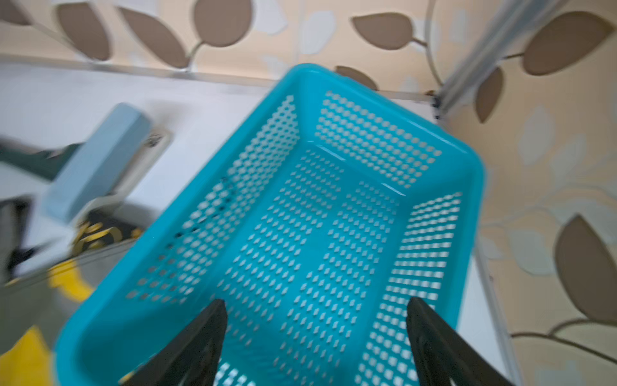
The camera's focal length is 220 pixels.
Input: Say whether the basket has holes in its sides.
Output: Yes, it does.
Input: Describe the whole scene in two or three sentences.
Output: An empty turquoise plastic basket with perforated sides and base sits on a white surface. Behind it and to the right is a beige covering with a brown and pale leaf pattern, with a metal bar at the upper right. Several blurry items, some grey, blue and yellow, lie to the left, and two dark gripper tips show at the bottom edge.
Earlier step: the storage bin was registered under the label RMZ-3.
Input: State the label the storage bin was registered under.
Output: The storage bin was registered under the label RMZ-3.
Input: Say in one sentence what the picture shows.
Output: The picture shows an open, empty plastic basket on a pale surface, seen from above with two dark gripper tips in front.
Input: checking depth order, the turquoise basket seen at (366, 140) or point (217, 209) nearer the camera?
Output: Point (217, 209) is in front.
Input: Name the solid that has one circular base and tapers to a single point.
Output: A cone.
Input: how far is it the turquoise basket seen at (366, 140) to point (253, 60)
(in cm)
Output: Roughly 23.8 cm.
Input: Compute the depth of point (268, 371) in camera coordinates. (in cm)
Output: Depth: 23.5 cm.
